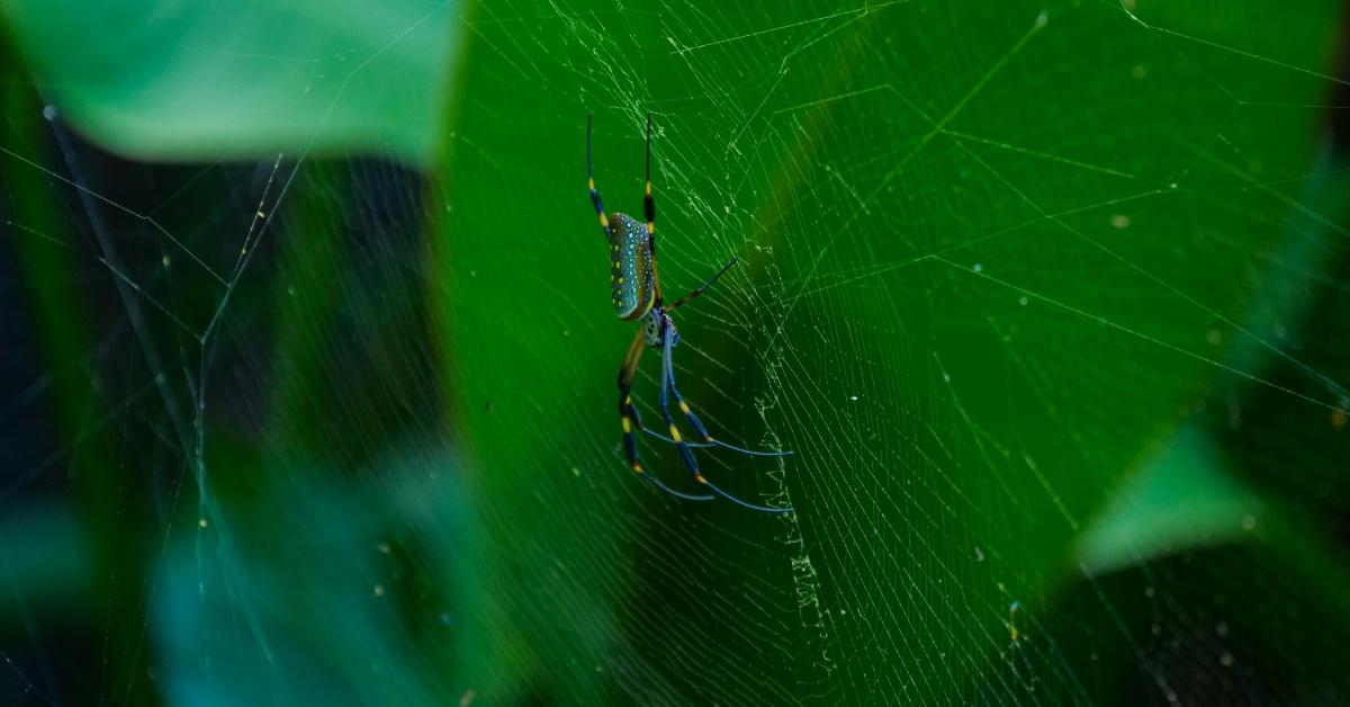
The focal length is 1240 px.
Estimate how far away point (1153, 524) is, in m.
0.223
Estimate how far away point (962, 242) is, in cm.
23.3
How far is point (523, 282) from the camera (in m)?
0.291
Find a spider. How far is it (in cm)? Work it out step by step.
Pixel: (654, 331)
Endpoints: (588, 115), (696, 499)
Apparent size = √((696 − 588)² + (499 − 115)²) = 399 px
Physical size ≈ 9.0 cm
Depth = focal length × physical size / apparent size = 1240 × 9.0 / 399 = 28.0 cm
